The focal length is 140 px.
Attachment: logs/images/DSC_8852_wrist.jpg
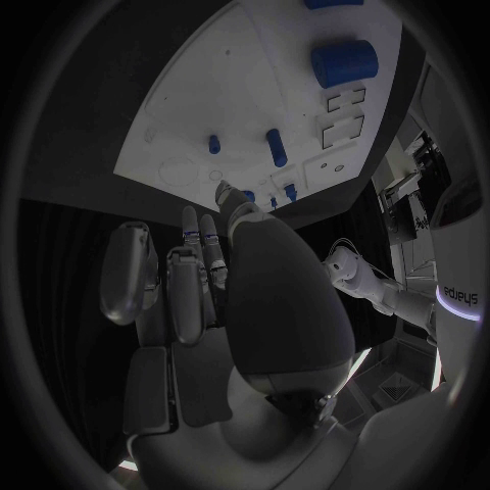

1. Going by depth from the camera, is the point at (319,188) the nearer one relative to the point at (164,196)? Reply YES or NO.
NO.
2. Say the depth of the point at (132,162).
13.1 centimeters.
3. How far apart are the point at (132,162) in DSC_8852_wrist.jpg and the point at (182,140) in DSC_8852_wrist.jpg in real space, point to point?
7.6 centimeters.
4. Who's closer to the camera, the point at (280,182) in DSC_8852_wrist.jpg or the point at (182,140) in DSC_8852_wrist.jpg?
The point at (182,140) in DSC_8852_wrist.jpg.
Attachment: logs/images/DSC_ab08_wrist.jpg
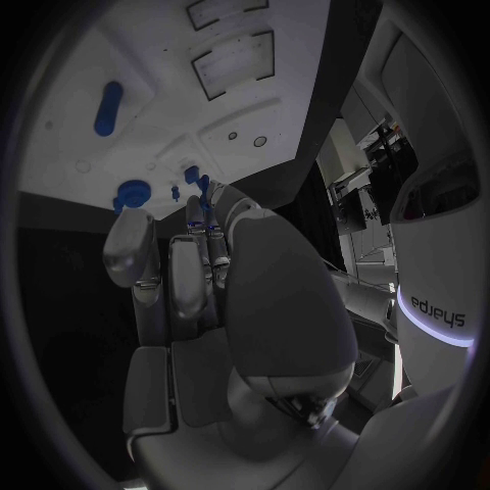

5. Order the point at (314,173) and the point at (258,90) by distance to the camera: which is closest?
The point at (258,90).
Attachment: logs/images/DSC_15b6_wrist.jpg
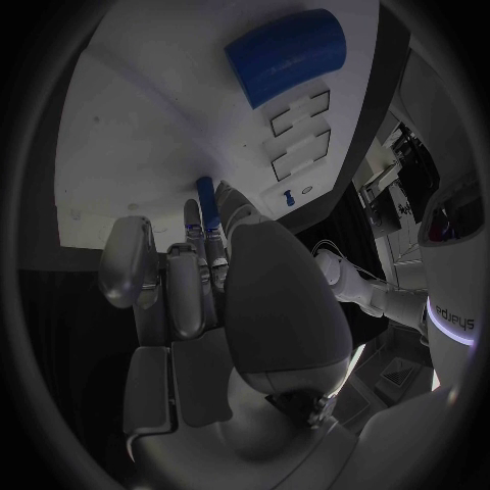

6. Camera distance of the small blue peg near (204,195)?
11.7 centimeters.
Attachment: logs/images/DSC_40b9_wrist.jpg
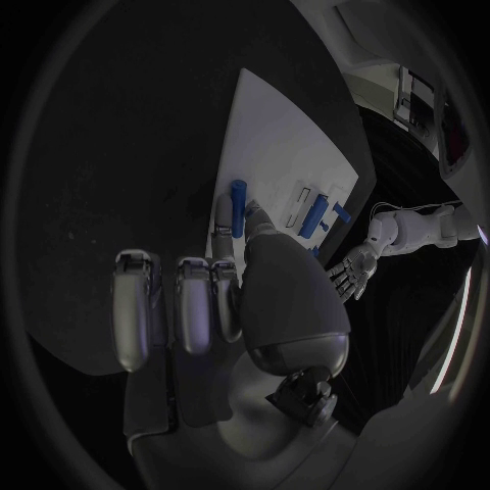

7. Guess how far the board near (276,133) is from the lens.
12.1 centimeters.
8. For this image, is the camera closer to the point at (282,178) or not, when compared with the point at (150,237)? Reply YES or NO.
NO.
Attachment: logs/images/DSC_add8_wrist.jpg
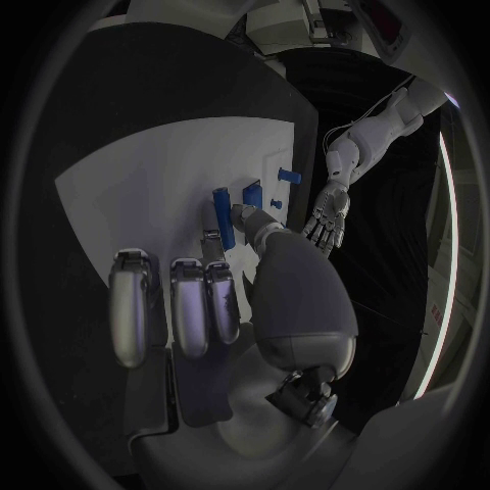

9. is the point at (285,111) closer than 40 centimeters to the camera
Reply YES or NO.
YES.
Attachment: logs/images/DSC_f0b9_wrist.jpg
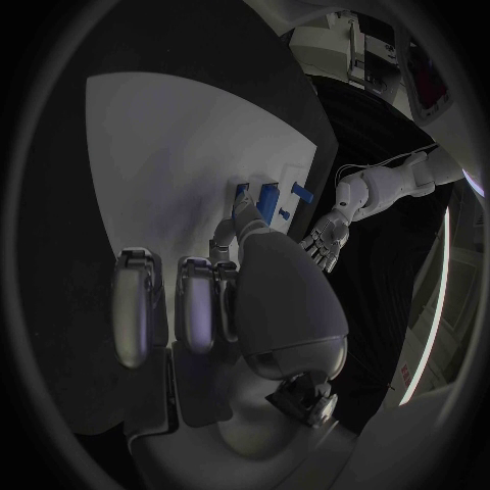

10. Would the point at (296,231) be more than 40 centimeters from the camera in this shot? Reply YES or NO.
YES.
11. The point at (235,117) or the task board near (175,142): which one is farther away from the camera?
The point at (235,117).
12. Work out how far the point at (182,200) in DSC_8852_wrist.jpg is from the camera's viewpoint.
25.5 centimeters.
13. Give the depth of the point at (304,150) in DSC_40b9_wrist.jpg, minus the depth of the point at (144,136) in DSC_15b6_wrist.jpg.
9.1 centimeters.
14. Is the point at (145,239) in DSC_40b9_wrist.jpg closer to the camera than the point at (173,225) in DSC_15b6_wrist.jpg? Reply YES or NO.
YES.
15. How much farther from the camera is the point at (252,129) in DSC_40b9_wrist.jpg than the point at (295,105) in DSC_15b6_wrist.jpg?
2.9 centimeters.
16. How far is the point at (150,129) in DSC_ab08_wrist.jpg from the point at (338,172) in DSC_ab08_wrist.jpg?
158.4 centimeters.
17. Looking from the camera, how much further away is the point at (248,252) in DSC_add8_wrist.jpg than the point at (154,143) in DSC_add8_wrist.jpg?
17.6 centimeters.
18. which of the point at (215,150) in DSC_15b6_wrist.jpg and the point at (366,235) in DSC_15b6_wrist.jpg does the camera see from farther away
The point at (366,235) in DSC_15b6_wrist.jpg.
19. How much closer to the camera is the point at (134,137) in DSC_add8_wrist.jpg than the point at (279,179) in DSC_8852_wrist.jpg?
18.2 centimeters.
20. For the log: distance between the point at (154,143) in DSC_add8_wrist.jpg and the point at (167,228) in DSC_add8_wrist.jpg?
6.5 centimeters.
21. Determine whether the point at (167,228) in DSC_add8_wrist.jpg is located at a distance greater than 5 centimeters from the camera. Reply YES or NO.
YES.
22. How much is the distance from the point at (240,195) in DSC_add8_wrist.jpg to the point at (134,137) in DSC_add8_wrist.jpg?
15.0 centimeters.
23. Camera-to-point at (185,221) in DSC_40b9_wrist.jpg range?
13.7 centimeters.
